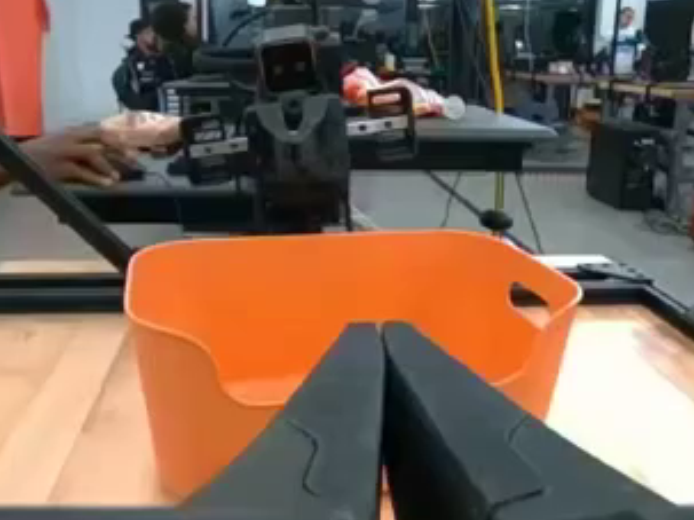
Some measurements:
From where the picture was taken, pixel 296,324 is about 58.6 cm away.
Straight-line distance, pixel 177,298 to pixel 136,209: 50.0 cm.
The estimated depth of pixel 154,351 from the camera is 40.4 cm.
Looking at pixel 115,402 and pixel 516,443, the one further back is pixel 115,402.
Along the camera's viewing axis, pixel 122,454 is 48.7 cm out.
